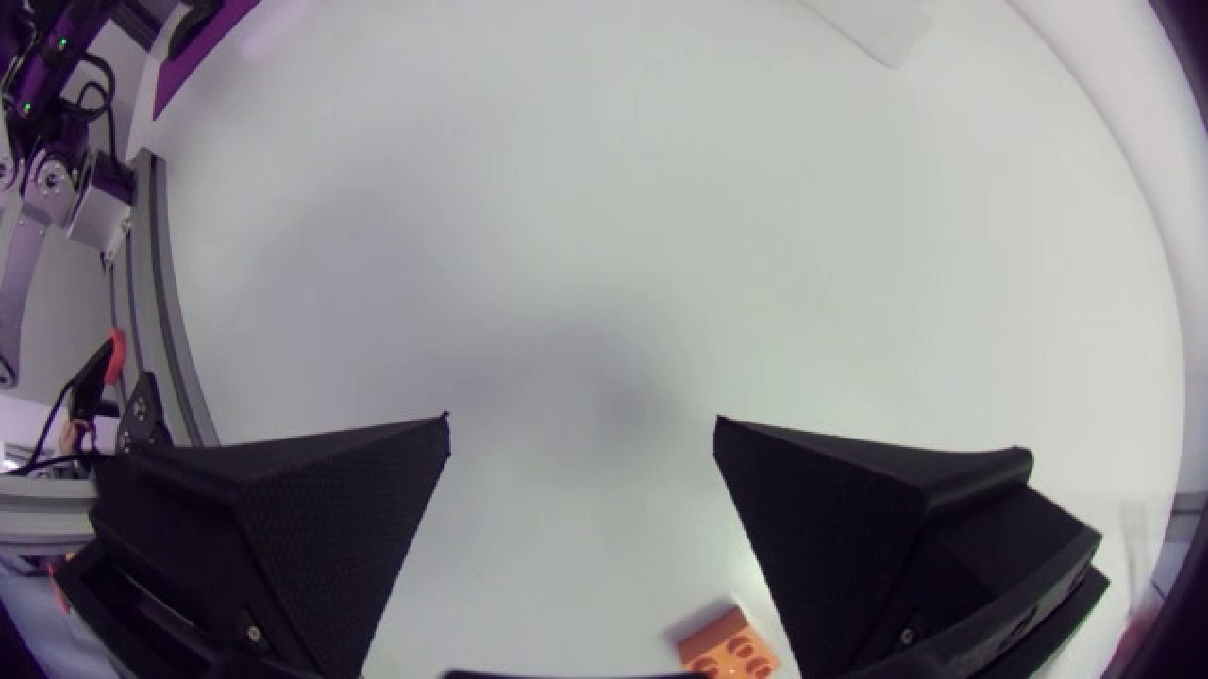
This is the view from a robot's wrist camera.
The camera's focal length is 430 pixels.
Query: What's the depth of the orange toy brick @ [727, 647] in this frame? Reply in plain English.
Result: The camera is 0.13 meters from the orange toy brick @ [727, 647].
